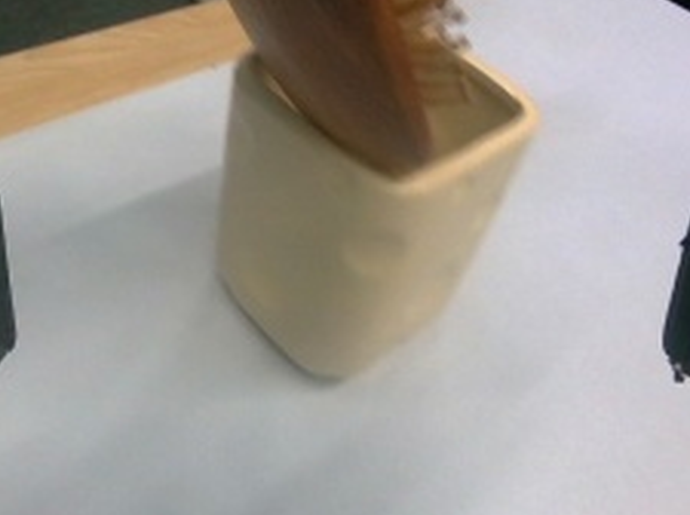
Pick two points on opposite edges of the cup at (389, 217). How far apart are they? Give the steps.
Real size ~ 9.9 cm
Edge pixels: (219, 217), (492, 217)
Size in pixels = 492 - 219 = 273 px
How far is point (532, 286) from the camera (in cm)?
31.5
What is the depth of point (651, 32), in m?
0.511
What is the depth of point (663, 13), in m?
0.536
